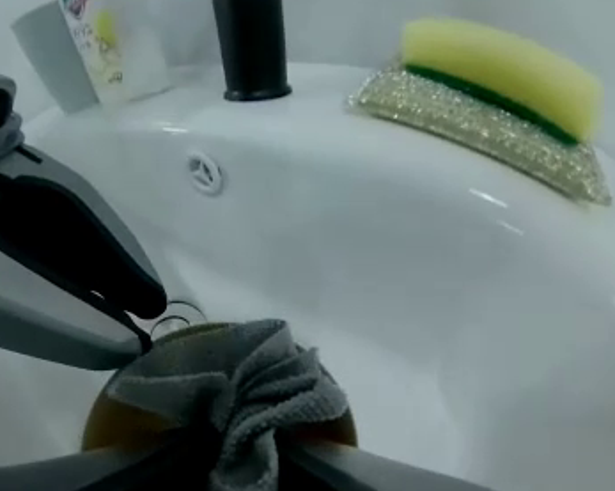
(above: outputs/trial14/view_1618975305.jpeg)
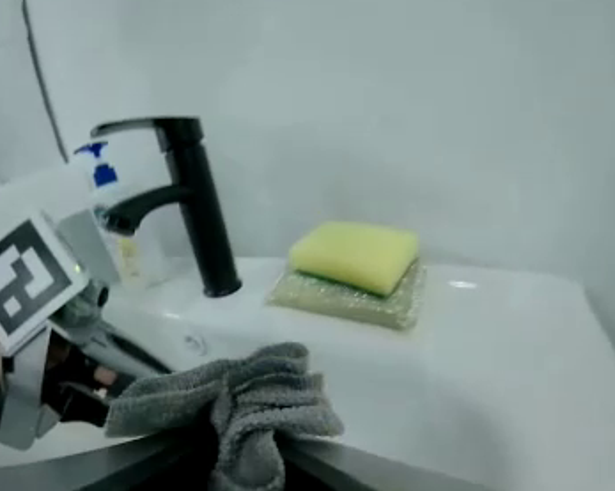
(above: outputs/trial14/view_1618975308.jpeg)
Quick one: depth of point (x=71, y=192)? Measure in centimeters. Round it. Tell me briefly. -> Close to 44 cm.
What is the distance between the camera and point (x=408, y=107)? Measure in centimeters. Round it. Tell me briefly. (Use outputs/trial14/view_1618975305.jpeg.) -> 12 cm, roughly.
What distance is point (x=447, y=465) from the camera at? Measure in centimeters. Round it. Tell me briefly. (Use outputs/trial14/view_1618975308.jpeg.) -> 14 cm.
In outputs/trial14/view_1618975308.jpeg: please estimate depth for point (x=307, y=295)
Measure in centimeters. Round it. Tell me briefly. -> It's about 23 cm away.
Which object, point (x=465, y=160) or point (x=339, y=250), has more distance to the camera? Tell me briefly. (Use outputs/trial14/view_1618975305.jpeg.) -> Looks like point (x=339, y=250).
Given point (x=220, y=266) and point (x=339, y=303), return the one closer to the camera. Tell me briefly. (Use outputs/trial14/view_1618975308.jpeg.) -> I'd say point (x=339, y=303).
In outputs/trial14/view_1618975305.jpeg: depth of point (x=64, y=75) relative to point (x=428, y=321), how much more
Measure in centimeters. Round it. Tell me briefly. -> Around 5 cm, I think.
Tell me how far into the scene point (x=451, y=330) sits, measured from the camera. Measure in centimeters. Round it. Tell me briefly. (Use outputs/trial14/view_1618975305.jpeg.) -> About 14 cm from the camera.
